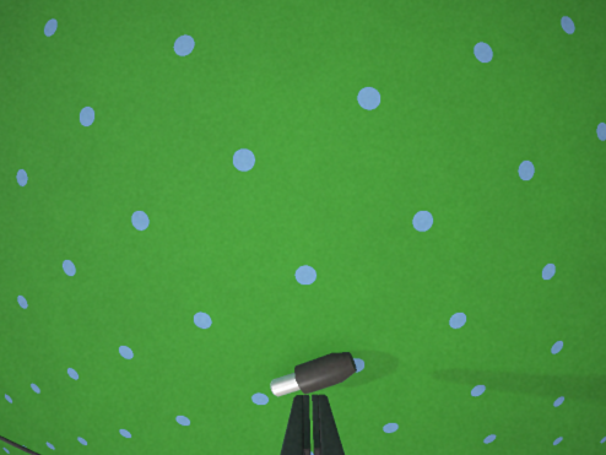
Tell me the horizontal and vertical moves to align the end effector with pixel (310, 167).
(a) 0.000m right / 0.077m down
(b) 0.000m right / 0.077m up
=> (b) 0.000m right / 0.077m up
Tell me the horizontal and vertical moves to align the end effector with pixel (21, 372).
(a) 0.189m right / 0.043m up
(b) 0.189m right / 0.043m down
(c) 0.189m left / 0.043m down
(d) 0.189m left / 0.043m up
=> (c) 0.189m left / 0.043m down
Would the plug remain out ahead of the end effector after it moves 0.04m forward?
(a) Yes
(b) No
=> (b) No
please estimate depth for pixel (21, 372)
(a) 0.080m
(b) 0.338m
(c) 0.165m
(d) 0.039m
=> (c) 0.165m
